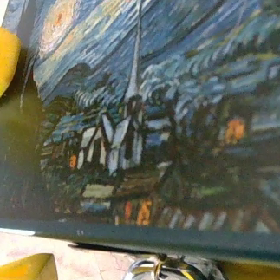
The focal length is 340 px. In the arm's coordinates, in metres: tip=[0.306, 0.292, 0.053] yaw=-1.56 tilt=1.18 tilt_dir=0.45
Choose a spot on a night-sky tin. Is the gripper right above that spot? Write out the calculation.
Night-sky tin: pixel (215, 80)
Spot straight below the gripper: (129, 270)
Gap right in the image ≈ 0.053 m
Gap up in the image ≈ 0.013 m
Image right, in the arm's axes = (cos(yaw), sin(yaw)) = (cos(-1.56), sin(-1.56)) = (0.011, -1.000)
Image up, in the arm's axes = (-sin(yaw), cos(yaw)) = (1.000, 0.011)
Move = gap right * image right + gap up * image up = 0.053 * (0.011, -1.000) + 0.013 * (1.000, 0.011) = (0.014, -0.053) m
New position = tip + move = (0.306, 0.292) + (0.014, -0.053) = (0.320, 0.239) m
Distance to move = sqrt(0.014^2 + (-0.053)^2) = 0.055 m
Lined up (within 0.02 m)? 0.055 >= 0.02, so no
